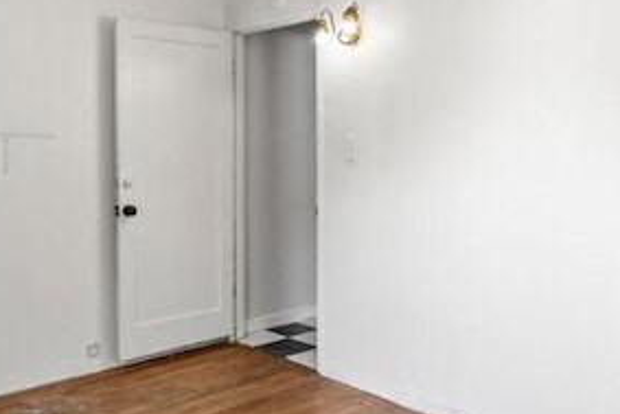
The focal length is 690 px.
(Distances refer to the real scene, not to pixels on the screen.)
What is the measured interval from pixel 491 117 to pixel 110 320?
2556mm

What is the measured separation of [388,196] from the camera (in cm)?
368

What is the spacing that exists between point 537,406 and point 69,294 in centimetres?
259

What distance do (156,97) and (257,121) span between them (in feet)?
2.89

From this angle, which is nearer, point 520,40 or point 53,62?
point 520,40

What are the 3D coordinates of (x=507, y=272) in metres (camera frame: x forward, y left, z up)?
(3.18, -0.88, -0.29)

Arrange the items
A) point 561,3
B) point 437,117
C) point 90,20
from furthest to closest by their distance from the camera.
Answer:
point 90,20, point 437,117, point 561,3

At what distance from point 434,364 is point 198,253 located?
5.76ft

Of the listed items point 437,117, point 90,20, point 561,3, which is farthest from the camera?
point 90,20

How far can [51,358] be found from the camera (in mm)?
4006

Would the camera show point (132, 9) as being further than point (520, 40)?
Yes

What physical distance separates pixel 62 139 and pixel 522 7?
2590 millimetres

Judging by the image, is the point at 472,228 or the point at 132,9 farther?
the point at 132,9

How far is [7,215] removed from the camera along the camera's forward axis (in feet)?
12.3

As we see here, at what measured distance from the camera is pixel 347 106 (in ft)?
12.7

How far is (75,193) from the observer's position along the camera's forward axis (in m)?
4.04

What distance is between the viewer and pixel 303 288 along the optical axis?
538 cm

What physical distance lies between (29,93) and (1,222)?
28.8 inches

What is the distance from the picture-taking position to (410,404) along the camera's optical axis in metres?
3.63

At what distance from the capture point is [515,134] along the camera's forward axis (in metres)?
3.10

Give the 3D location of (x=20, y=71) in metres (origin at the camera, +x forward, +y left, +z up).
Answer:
(3.76, 1.61, 0.76)

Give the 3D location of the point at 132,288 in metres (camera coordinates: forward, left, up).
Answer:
(4.20, 1.07, -0.48)

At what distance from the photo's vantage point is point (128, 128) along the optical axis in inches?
162
